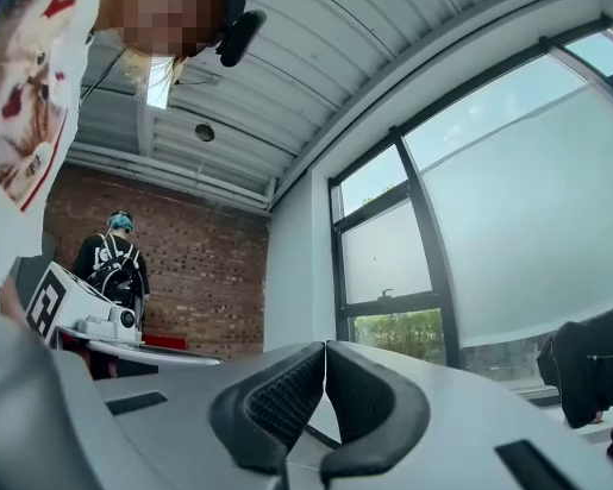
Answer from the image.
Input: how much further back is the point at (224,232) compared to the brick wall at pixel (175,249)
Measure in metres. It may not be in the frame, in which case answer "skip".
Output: 0.42 m
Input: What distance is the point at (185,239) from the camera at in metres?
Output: 1.99 m
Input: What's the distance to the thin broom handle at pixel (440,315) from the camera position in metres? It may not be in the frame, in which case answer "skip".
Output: skip
